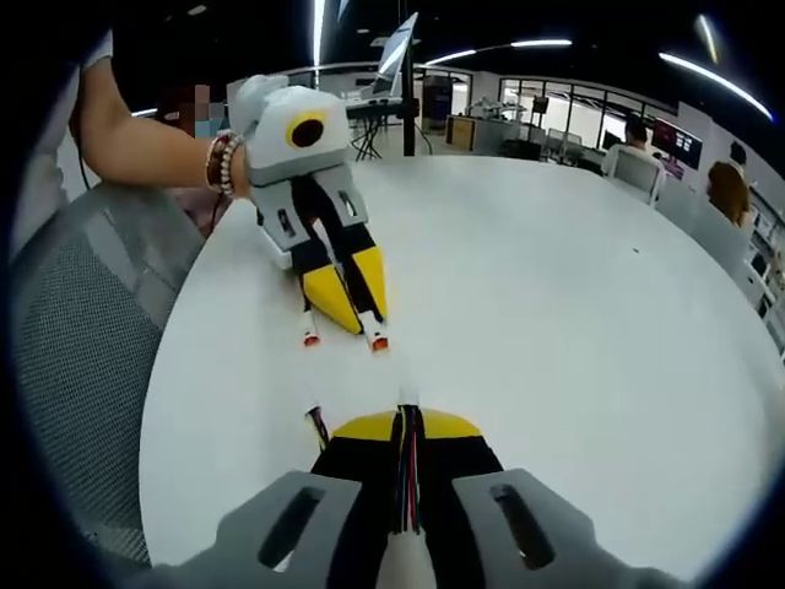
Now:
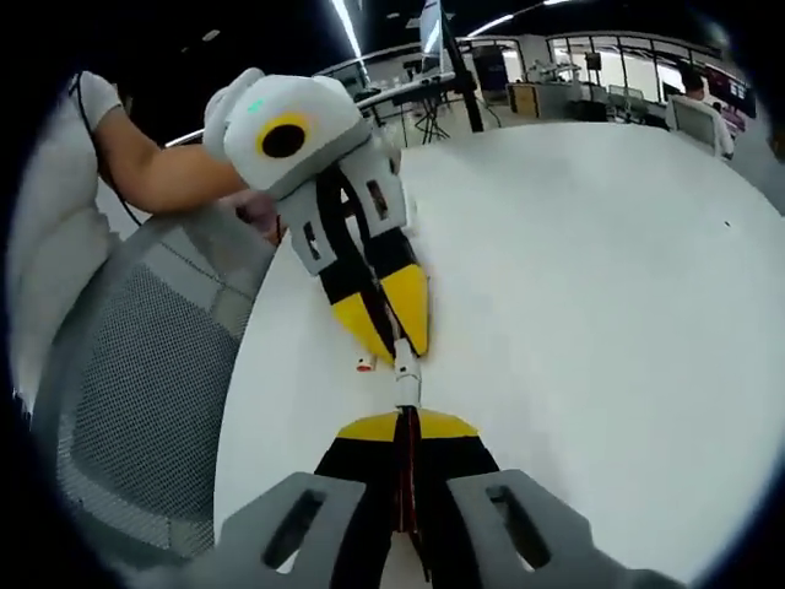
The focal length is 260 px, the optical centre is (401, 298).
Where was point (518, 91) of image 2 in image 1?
[457, 123]
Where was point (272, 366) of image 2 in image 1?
[196, 348]
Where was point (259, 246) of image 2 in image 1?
[191, 234]
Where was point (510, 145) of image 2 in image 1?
[437, 171]
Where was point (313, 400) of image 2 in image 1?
[236, 379]
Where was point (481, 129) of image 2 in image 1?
[412, 154]
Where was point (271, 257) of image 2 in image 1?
[201, 245]
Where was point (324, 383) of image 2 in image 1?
[247, 363]
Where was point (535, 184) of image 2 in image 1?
[454, 207]
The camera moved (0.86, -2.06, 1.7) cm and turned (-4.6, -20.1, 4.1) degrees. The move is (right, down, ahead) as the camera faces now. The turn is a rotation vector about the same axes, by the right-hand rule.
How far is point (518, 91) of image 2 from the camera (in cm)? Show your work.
Match in image 1: (457, 123)
Lens distortion: too large to triangulate
Depth ≈ 314.6 cm
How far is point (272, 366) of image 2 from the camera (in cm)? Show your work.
Match in image 1: (196, 348)
Lens distortion: too large to triangulate
Depth ≈ 18.5 cm
